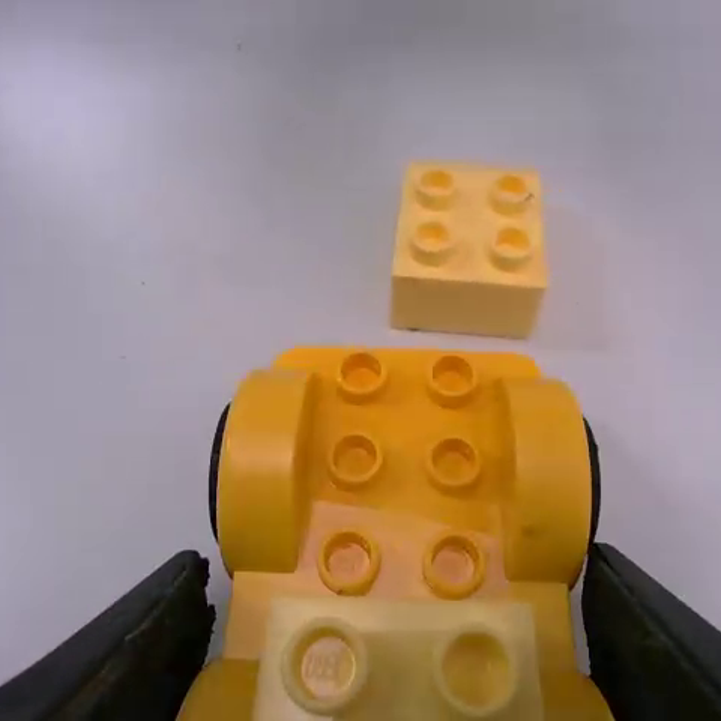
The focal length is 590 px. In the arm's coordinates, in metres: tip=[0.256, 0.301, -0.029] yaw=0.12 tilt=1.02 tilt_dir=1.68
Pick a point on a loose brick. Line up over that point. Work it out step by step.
Loose brick: pixel (466, 250)
Spot straight below the gripper: (396, 583)
Gap right in the picture ≈ 0.015 m
Gap up in the picture ≈ 0.066 m
Picture right, in the arm's axes = (cos(yaw), sin(yaw)) = (cos(0.12), sin(0.12)) = (0.993, 0.120)
Picture up, in the arm's axes = (-sin(yaw), cos(yaw)) = (-0.120, 0.993)
Move = gap right × picture right + gap up × picture up = 0.015 × (0.993, 0.120) + 0.066 × (-0.120, 0.993) = (0.007, 0.067) m
New position = tip + move = (0.256, 0.301) + (0.007, 0.067) = (0.263, 0.368) m
Length of the move = √(0.007² + 0.067²) = 0.067 m
Lined up already (within 0.02 m)? 0.067 ≥ 0.02, so no
